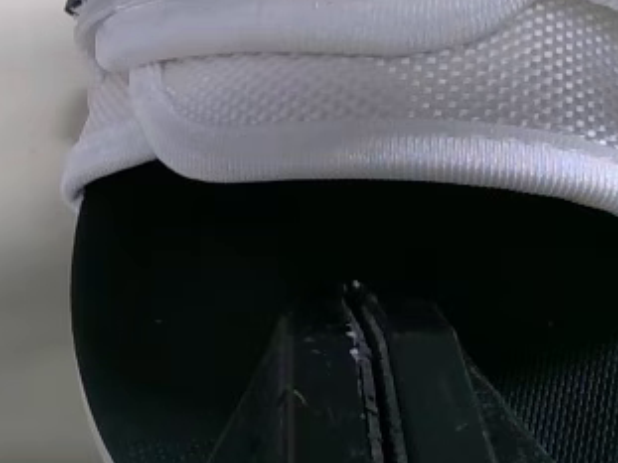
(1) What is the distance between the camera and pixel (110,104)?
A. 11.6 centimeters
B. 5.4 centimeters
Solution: A
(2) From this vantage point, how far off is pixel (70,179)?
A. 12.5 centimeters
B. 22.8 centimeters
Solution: A
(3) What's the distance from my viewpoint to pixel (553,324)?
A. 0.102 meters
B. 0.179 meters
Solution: A
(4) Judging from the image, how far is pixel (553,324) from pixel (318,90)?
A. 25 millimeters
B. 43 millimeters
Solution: B
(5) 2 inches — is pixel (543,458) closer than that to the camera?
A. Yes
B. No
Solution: B
